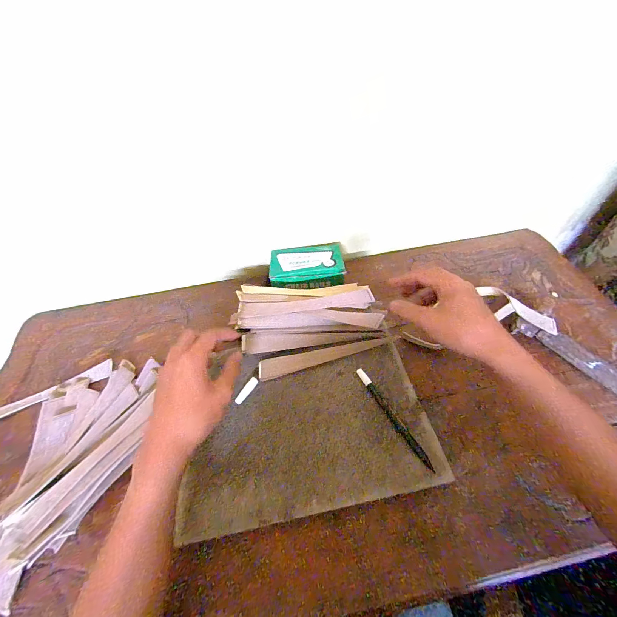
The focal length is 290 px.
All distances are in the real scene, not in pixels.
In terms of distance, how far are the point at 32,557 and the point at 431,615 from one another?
0.649 m

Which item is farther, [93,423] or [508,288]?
[508,288]

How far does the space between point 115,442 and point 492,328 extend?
1.447ft

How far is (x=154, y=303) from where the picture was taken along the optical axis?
0.493m

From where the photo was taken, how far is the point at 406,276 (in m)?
0.352

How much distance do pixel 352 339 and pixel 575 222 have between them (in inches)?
21.91

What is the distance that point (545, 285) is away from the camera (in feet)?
1.565

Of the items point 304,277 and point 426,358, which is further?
point 304,277

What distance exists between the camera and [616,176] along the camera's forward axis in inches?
19.78

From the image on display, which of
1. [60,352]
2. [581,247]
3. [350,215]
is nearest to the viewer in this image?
[60,352]

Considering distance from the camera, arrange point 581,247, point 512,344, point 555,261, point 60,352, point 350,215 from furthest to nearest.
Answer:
point 350,215
point 581,247
point 555,261
point 60,352
point 512,344

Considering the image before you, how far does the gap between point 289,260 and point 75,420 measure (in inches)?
14.17

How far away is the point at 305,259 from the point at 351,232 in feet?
1.546

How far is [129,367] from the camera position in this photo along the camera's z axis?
1.356 ft

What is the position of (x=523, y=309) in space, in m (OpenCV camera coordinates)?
(0.315, 0.002, 0.422)

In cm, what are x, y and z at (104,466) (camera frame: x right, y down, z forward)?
(-23.1, 17.8, 32.6)

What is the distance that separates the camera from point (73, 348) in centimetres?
44.2

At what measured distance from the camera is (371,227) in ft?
2.783

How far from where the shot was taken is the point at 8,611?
0.872 feet

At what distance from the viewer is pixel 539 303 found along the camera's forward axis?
44.4 cm

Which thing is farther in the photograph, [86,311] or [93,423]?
[86,311]

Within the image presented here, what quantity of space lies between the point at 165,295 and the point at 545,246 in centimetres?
68.3

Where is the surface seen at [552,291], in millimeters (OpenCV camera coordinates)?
(397, -27, 469)
